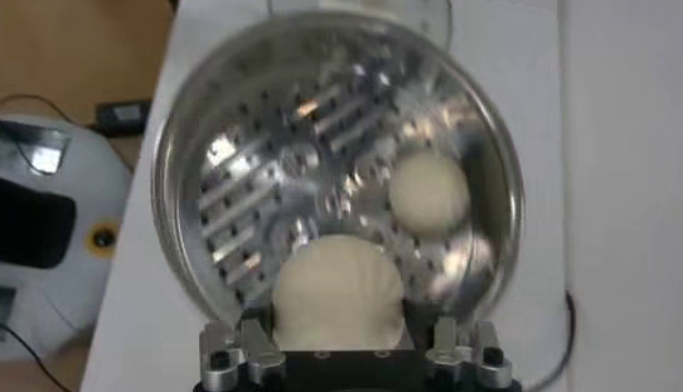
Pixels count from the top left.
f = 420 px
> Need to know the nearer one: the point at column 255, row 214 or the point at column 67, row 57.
the point at column 255, row 214
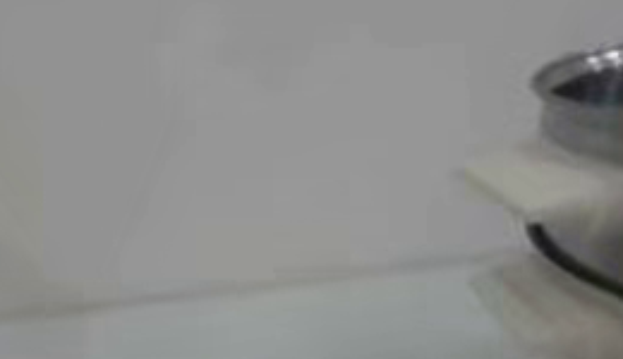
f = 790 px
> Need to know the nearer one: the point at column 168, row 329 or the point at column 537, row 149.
the point at column 537, row 149
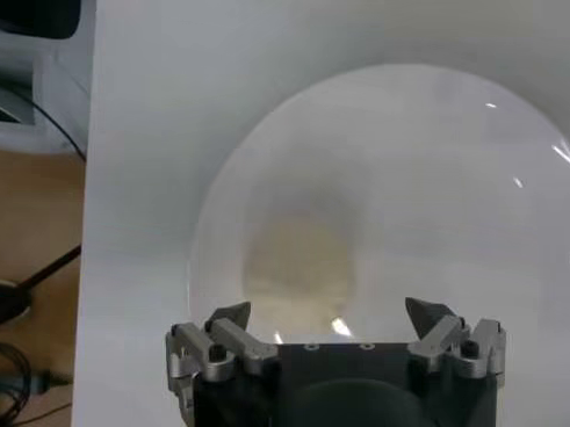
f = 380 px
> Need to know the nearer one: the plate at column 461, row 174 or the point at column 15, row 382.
the plate at column 461, row 174
